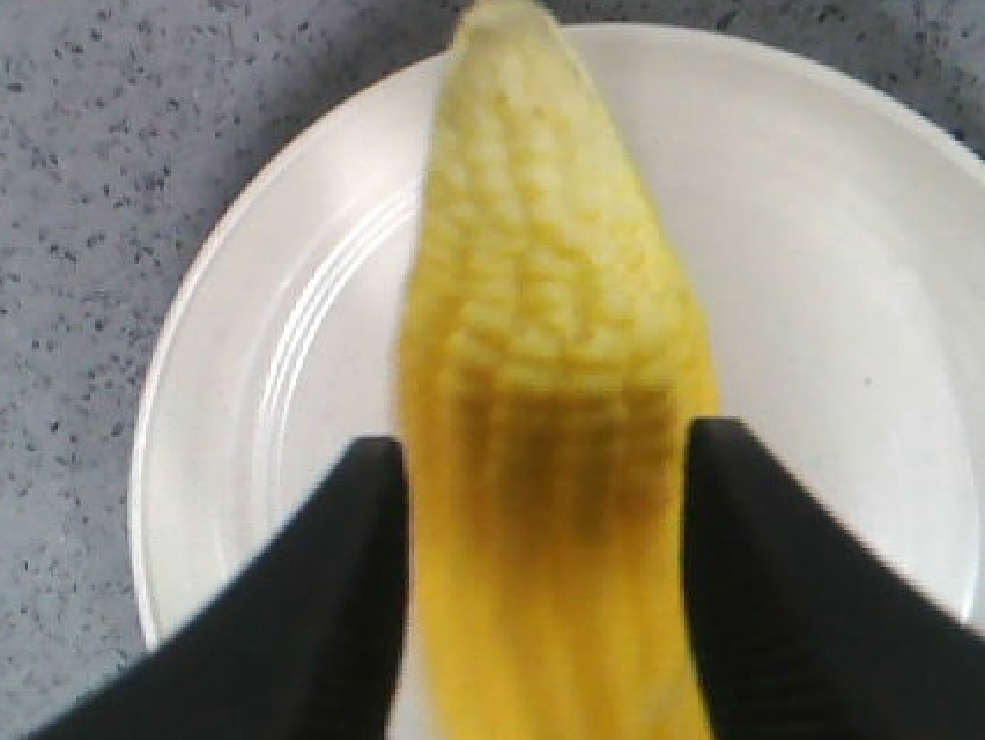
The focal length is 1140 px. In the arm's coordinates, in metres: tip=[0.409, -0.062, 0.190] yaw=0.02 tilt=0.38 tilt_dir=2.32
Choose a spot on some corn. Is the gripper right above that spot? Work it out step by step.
Corn: at (553, 354)
Going straight down, the gripper lands at: (565, 476)
Offset right in the picture ≈ -0.003 m
Offset up in the picture ≈ 0.013 m
Picture right, in the arm's axes = (cos(yaw), sin(yaw)) = (cos(0.02), sin(0.02)) = (1.000, 0.020)
Picture up, in the arm's axes = (-sin(yaw), cos(yaw)) = (-0.020, 1.000)
Move = offset right × picture right + offset up × picture up = -0.003 × (1.000, 0.020) + 0.013 × (-0.020, 1.000) = (-0.003, 0.013) m
Target = tip + move = (0.409, -0.062) + (-0.003, 0.013) = (0.406, -0.049) m
Distance to move = √((-0.003)² + 0.013²) = 0.013 m
Lined up (within 0.02 m)? 0.013 < 0.02, so yes
